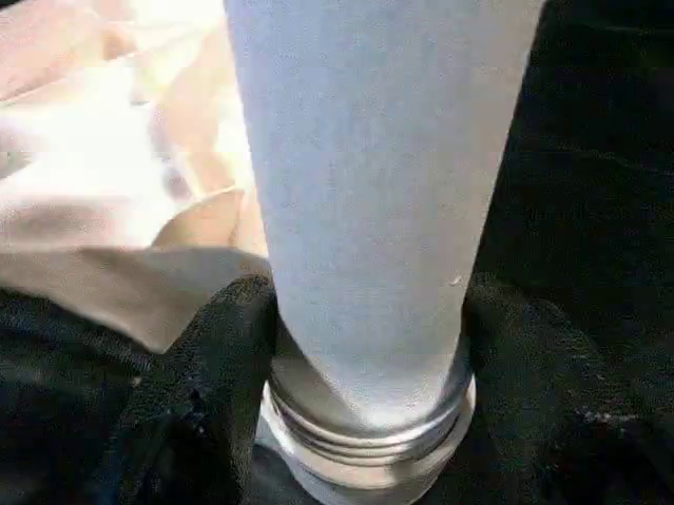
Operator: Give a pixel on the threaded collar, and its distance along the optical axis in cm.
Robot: x=369, y=443, 9.4 cm
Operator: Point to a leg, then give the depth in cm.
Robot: x=369, y=212, 6.2 cm
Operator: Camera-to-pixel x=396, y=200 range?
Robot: 6.0 cm.
